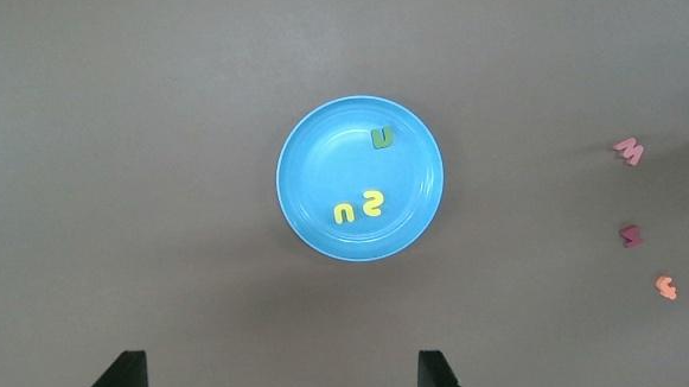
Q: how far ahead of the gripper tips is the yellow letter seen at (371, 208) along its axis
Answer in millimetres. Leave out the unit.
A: 400
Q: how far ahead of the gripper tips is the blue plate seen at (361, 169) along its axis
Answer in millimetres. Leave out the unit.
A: 402
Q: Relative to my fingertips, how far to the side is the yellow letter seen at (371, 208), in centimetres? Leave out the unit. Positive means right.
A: +8.1
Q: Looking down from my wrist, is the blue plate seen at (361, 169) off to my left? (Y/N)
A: N
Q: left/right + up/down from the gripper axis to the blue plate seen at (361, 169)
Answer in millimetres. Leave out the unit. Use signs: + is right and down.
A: +68, -49
